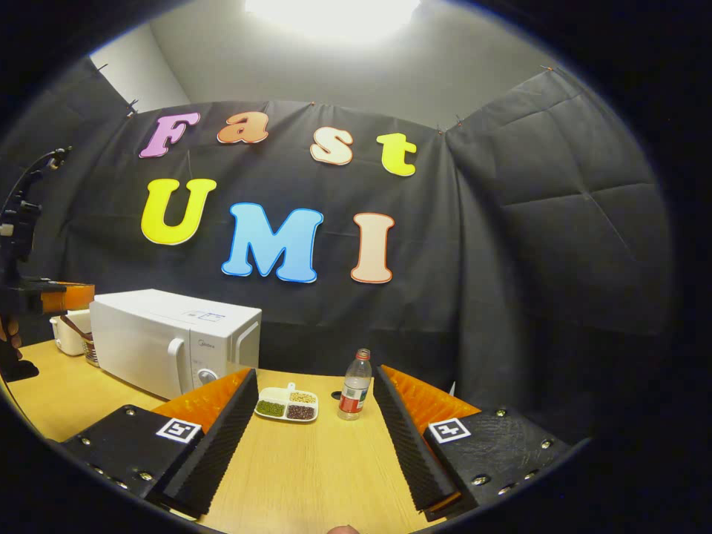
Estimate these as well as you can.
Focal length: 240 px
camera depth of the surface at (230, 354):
38.0cm
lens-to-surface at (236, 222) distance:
76.2cm
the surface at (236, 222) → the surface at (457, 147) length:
101.0cm
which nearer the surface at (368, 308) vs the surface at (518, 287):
The surface at (518, 287)
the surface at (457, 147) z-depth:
88.2cm
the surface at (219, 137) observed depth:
75.1cm
